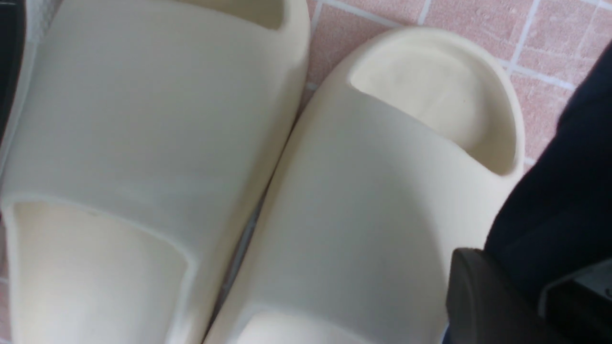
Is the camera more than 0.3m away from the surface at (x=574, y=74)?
no
